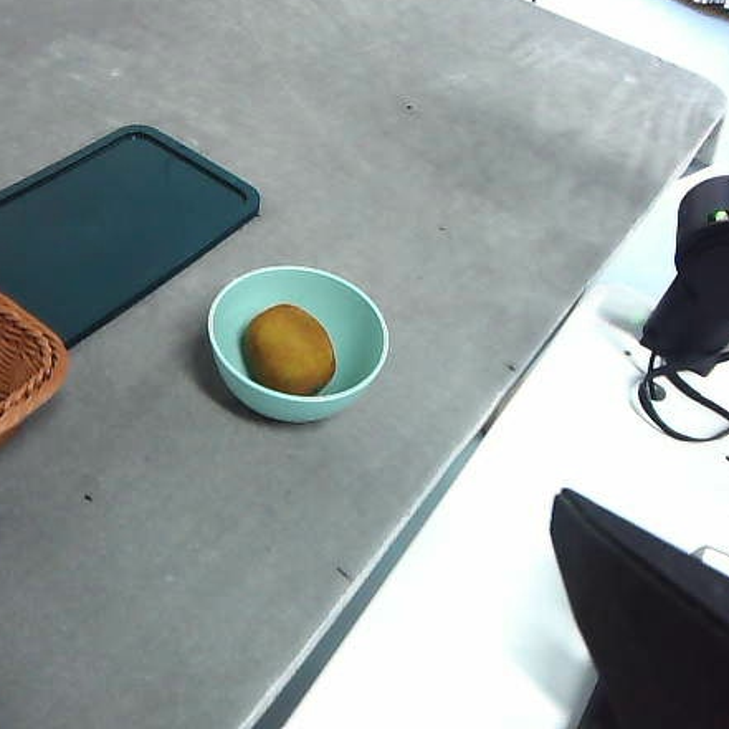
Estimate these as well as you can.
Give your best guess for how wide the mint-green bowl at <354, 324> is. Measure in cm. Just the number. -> 11.8
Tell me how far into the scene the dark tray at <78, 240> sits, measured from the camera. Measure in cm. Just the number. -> 59.8
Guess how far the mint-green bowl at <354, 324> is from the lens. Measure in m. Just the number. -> 0.529
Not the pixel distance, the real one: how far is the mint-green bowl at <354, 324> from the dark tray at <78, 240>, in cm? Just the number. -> 23.4
